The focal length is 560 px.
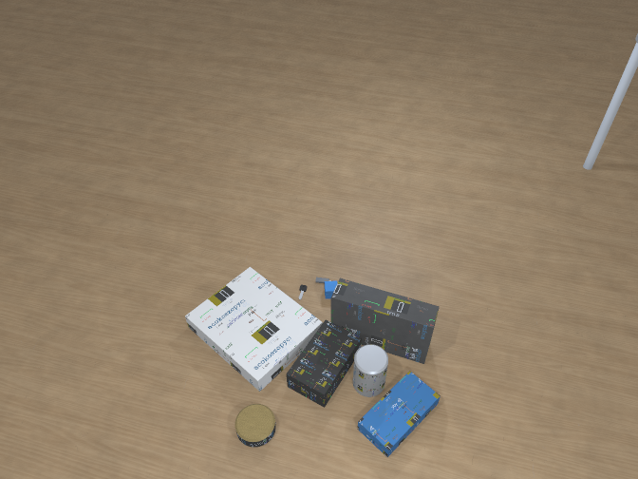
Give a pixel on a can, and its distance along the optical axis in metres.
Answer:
(369, 370), 1.187 metres

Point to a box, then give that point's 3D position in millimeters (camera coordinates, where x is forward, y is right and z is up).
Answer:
(384, 319), at (1249, 147, -180)

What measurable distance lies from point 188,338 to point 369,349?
455 millimetres

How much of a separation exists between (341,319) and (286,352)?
0.147m

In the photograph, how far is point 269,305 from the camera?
137.9 cm

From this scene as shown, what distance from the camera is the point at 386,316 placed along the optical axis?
1.239 m

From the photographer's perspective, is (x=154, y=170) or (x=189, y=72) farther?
(x=189, y=72)

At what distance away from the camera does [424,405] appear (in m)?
1.206

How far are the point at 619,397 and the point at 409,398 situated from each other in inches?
19.20

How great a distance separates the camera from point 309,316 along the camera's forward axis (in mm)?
1355

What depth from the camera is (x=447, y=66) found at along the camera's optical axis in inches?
87.82

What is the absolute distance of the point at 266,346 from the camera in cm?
130.0

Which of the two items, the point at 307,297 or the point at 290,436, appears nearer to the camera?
the point at 290,436

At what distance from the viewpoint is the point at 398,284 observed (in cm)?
148.1

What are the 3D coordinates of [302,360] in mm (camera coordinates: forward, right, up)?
(1261, -37, -272)

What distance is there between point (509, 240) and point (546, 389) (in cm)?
46.3

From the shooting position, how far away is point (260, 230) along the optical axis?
5.319 ft

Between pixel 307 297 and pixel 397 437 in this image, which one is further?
pixel 307 297

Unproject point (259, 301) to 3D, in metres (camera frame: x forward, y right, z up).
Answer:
(1.387, -0.146, -0.153)
